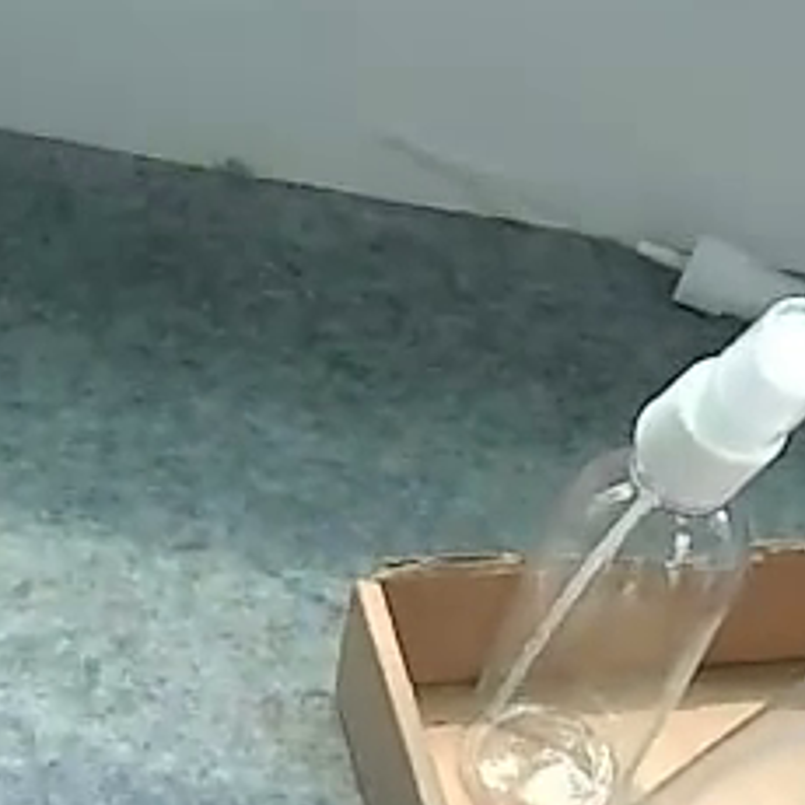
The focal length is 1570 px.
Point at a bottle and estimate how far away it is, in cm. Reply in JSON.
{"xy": [631, 582], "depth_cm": 30.8}
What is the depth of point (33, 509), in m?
0.408
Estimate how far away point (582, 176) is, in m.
0.513
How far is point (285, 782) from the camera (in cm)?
36.4
